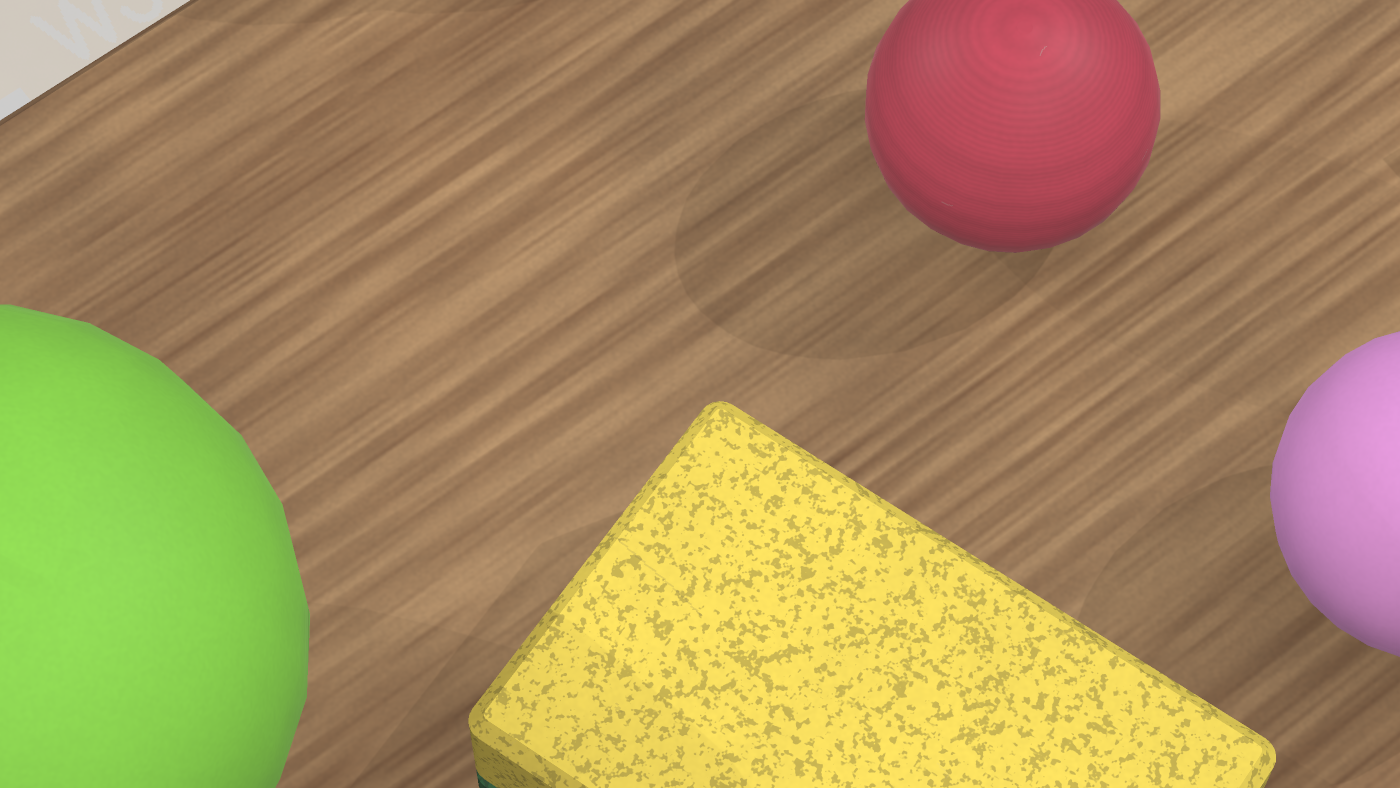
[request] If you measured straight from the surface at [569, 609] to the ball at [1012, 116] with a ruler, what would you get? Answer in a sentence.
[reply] It's about 8.6 cm.
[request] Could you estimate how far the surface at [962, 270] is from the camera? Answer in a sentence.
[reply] Its depth is about 48.1 cm.
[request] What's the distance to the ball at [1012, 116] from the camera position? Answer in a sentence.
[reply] The ball at [1012, 116] sits about 45.0 cm away.
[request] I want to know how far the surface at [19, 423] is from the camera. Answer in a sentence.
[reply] The surface at [19, 423] sits about 39.0 cm away.
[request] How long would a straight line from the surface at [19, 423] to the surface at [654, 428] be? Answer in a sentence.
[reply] It comes to 10.7 cm.
